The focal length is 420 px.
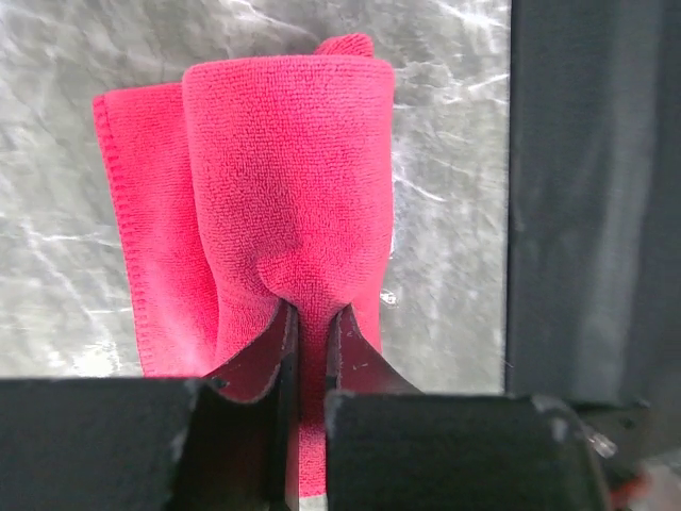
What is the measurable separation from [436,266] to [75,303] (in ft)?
0.518

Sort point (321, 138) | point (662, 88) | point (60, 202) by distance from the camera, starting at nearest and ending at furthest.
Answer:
point (321, 138) → point (60, 202) → point (662, 88)

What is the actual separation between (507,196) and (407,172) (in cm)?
4.9

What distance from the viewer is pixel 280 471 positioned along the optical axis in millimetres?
65

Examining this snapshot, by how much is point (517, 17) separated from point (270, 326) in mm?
156

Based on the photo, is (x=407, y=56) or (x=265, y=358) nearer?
(x=265, y=358)

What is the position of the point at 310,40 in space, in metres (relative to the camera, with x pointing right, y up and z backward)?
(-0.011, 0.082, -0.157)

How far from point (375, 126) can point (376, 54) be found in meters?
0.057

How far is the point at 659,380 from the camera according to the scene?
23.0 cm

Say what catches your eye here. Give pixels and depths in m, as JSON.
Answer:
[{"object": "rolled crimson-pink terry-cloth towel", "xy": [287, 160], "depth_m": 0.120}]

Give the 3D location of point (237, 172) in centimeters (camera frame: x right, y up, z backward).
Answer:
(-3.0, 2.5, -12.3)

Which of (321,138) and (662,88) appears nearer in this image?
(321,138)

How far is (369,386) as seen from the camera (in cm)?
3.4

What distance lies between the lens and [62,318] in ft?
0.569

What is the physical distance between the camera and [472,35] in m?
0.166

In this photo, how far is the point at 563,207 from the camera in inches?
7.55

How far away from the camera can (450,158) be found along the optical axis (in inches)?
7.05

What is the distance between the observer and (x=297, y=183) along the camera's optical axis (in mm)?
122
